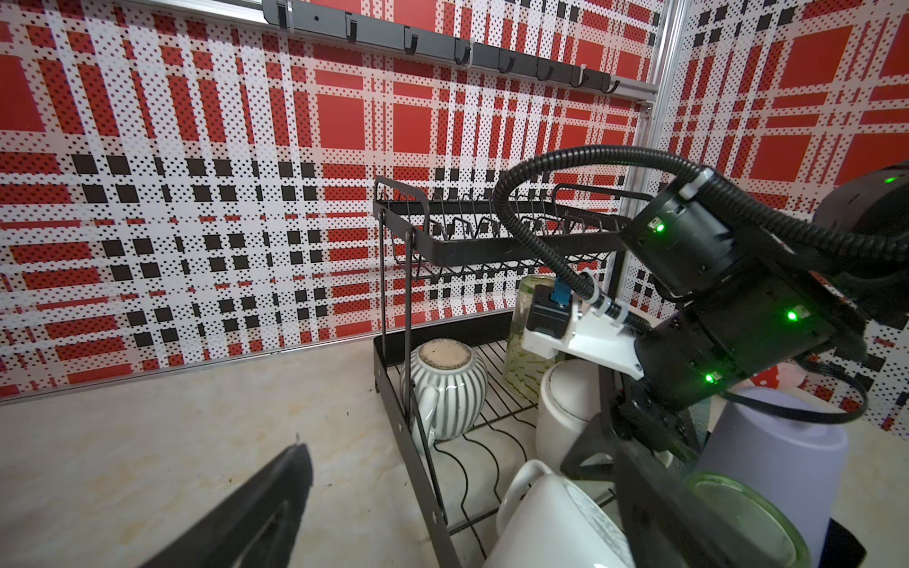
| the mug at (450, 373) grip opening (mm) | 78 |
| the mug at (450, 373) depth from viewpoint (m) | 0.332 |
